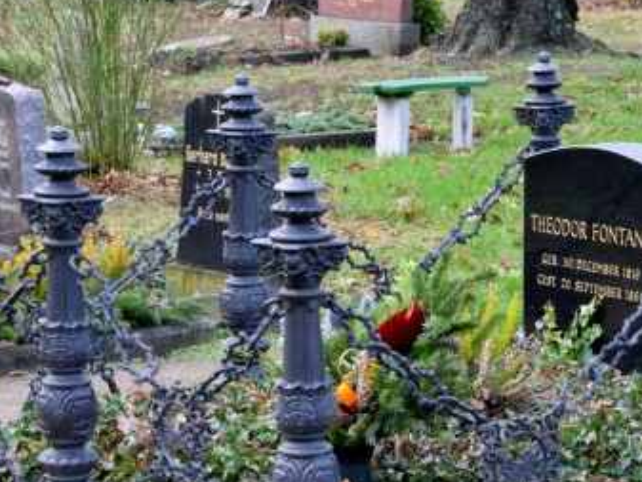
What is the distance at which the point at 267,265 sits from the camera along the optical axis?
18.8 feet

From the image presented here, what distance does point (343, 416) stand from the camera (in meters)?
6.98

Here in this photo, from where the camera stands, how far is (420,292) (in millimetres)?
7892

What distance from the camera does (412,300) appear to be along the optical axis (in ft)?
26.1

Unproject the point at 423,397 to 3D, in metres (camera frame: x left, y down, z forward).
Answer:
(-0.30, 0.46, 6.21)

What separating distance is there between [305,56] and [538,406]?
17.3m

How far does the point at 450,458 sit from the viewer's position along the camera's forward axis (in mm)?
6866

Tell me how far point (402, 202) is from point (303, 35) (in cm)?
1309

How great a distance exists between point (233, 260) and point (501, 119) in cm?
921

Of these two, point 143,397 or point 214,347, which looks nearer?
point 143,397

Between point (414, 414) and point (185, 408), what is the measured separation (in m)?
0.83

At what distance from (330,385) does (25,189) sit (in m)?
7.49

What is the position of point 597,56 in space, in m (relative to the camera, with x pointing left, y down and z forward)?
(-3.04, -2.03, 23.10)

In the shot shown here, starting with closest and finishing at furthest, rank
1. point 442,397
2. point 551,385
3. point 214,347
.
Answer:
point 442,397 → point 551,385 → point 214,347

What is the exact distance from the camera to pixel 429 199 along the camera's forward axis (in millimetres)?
14513

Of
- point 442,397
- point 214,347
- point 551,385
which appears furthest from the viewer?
point 214,347

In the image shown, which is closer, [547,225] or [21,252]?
[547,225]

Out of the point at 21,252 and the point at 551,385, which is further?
the point at 21,252

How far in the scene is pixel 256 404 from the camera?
763 cm

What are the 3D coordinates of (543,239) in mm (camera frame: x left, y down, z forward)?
(-932, -9, 8774)

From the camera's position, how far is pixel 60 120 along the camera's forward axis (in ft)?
52.4

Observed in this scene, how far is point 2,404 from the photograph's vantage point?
376 inches

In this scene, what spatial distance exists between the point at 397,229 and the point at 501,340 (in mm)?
5776
